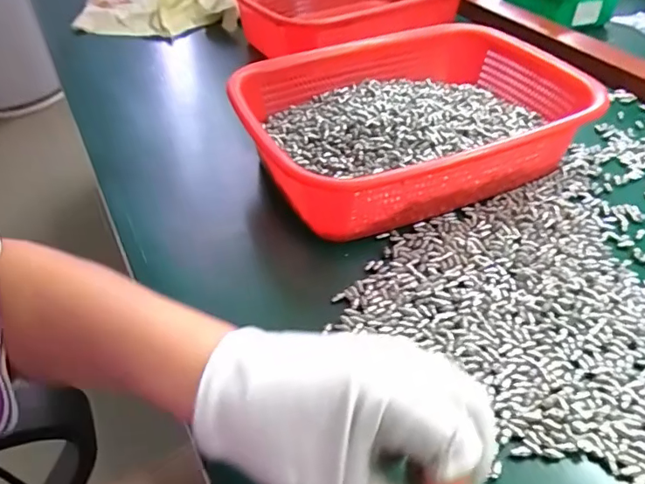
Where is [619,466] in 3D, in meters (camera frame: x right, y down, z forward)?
(0.154, 0.116, 0.263)

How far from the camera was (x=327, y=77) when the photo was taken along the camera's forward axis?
497 millimetres

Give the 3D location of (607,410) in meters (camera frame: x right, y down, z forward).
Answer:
(0.160, 0.094, 0.284)

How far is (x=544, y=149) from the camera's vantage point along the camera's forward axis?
400 mm

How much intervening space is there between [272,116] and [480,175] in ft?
0.637

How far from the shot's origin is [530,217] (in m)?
0.401

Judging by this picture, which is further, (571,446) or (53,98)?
(53,98)

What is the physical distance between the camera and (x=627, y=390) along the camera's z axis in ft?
0.966

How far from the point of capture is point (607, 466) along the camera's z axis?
26.3cm

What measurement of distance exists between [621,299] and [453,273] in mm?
111

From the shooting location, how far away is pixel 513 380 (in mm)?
299

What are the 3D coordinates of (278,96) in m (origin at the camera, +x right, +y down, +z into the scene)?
(-0.042, -0.139, 0.484)

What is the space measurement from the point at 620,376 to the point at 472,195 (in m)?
0.167

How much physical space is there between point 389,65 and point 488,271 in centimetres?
25.8

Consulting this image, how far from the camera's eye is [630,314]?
332 mm

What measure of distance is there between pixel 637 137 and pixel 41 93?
1815 mm

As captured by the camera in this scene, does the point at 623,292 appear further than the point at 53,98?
No

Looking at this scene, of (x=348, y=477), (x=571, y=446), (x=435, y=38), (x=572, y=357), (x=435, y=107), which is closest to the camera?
(x=348, y=477)

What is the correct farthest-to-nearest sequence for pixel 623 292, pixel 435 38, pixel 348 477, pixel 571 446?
pixel 435 38, pixel 623 292, pixel 571 446, pixel 348 477

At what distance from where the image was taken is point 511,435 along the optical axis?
275 millimetres

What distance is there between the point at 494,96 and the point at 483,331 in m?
0.278

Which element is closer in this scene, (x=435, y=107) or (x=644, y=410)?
(x=644, y=410)

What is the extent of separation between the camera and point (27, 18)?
1.553 metres
